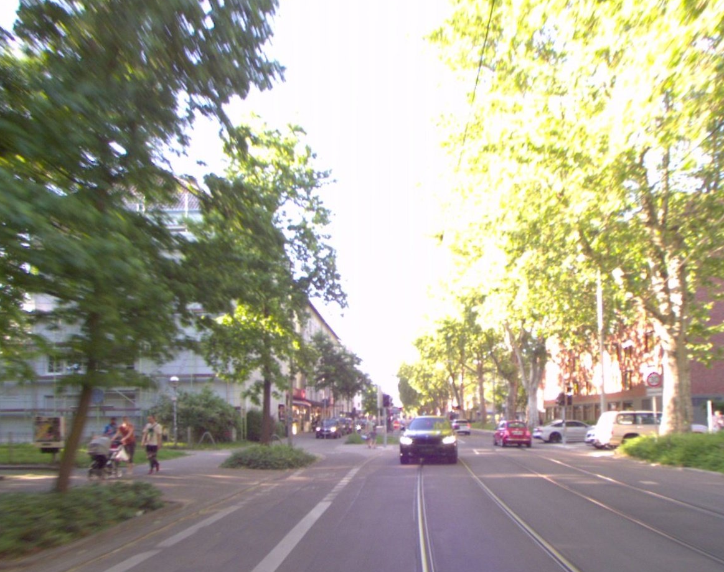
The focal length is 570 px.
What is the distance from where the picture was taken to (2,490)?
541 inches

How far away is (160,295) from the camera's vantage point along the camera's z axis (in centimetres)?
925

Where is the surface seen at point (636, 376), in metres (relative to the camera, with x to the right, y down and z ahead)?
(26.37, 8.42, 51.74)

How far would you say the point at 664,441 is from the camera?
62.3 feet

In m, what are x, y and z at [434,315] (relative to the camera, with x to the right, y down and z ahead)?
(9.98, 3.99, 75.23)

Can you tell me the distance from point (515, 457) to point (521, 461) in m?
2.60

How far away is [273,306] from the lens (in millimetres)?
24023

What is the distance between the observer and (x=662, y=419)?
25.1m

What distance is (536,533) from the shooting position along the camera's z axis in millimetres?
7323

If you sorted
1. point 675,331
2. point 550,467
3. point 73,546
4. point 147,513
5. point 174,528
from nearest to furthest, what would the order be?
point 73,546, point 174,528, point 147,513, point 550,467, point 675,331

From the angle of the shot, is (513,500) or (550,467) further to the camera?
(550,467)

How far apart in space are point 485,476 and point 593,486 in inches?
127

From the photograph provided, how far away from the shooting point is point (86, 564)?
22.5 feet

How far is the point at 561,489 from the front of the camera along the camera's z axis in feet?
39.0

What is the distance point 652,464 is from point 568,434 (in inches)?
644

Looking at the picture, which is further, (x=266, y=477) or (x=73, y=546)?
(x=266, y=477)

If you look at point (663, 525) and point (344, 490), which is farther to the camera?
point (344, 490)

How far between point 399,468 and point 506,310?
10.7m

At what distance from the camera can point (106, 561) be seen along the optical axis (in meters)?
7.04

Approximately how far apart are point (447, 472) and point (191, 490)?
23.9 feet

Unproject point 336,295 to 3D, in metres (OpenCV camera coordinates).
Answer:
(-0.81, 0.45, 22.15)

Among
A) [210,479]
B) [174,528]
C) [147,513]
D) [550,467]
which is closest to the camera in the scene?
[174,528]

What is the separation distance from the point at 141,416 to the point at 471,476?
26627mm
